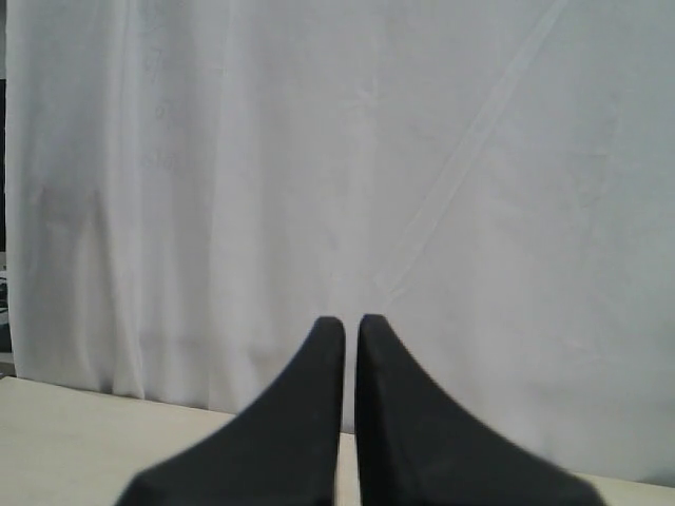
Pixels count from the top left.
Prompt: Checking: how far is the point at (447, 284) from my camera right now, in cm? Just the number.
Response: 68.9

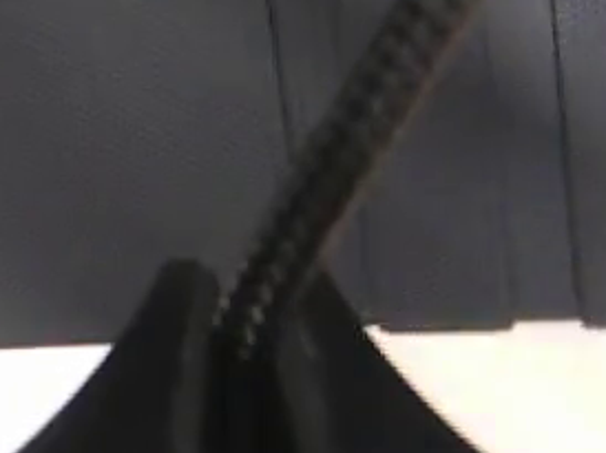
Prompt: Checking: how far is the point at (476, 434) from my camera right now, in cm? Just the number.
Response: 28.0

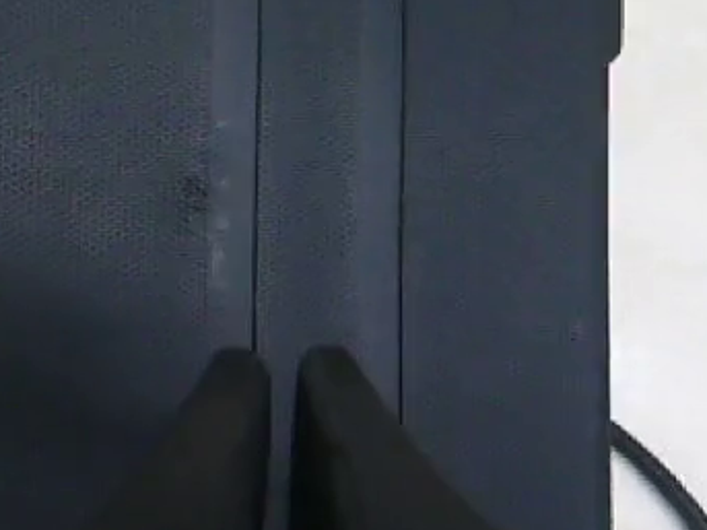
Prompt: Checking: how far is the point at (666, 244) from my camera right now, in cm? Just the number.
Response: 36.1

